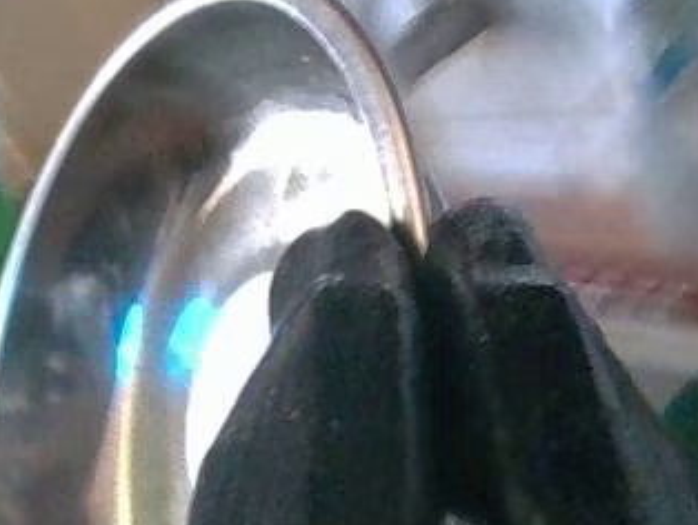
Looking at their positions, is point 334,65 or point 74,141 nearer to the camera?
point 334,65

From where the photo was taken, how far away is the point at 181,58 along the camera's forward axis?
0.17 m

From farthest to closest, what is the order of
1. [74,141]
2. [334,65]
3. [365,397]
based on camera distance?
[74,141] → [334,65] → [365,397]

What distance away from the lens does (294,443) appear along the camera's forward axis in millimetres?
64

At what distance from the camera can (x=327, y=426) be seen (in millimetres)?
65

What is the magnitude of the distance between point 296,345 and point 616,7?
0.26 metres

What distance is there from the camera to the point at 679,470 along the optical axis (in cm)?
6.5

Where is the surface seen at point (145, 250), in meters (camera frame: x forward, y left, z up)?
(0.207, 0.047, 0.003)

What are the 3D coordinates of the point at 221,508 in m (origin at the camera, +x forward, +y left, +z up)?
(0.064, 0.009, -0.017)

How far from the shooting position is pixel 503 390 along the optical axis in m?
0.07

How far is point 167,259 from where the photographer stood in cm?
20.6

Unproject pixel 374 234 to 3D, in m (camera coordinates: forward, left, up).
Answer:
(0.092, -0.003, 0.003)

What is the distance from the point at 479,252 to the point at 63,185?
0.14 metres

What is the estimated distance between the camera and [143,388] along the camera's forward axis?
210 millimetres

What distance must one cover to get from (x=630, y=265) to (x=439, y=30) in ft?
0.48

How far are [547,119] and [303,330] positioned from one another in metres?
0.43

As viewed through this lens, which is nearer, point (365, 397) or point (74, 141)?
point (365, 397)

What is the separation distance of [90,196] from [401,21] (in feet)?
1.16

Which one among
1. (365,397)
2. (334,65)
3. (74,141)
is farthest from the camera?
(74,141)

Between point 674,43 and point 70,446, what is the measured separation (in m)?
0.24

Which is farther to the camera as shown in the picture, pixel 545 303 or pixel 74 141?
pixel 74 141

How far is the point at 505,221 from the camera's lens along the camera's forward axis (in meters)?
0.09

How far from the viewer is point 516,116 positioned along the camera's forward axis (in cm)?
49.3
